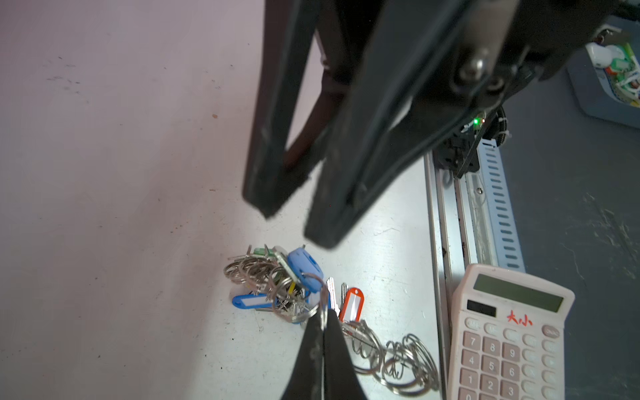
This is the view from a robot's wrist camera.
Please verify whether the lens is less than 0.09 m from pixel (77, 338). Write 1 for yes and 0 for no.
0

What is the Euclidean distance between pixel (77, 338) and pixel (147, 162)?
0.19 m

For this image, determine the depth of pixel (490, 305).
0.25 m

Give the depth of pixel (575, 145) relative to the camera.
0.40 m

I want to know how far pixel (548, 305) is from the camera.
0.25 m

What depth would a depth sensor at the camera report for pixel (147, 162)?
0.29 m

